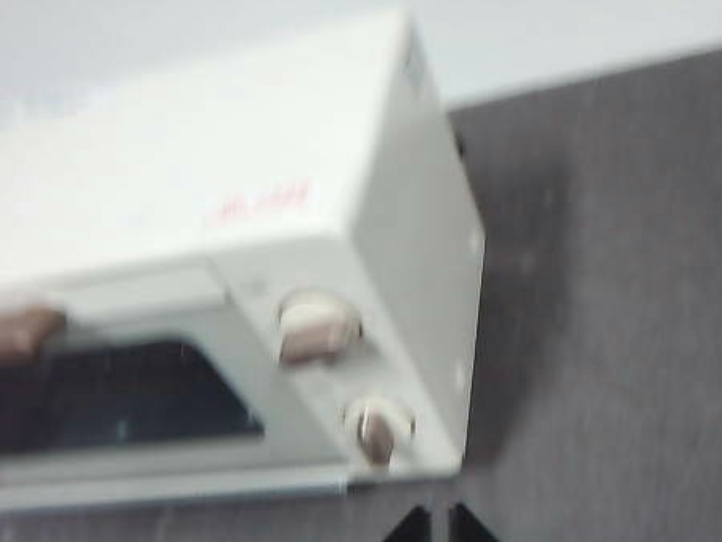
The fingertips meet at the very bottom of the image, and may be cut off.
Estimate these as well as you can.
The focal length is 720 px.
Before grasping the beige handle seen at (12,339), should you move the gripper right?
No

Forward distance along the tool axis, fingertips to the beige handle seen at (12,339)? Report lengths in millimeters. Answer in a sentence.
The approach-axis offset between the TCP and the beige handle seen at (12,339) is 187 mm.

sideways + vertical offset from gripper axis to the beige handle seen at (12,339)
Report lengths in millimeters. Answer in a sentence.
The in-plane displacement from the gripper axis to the beige handle seen at (12,339) amounts to 181 mm to the left and 34 mm down.

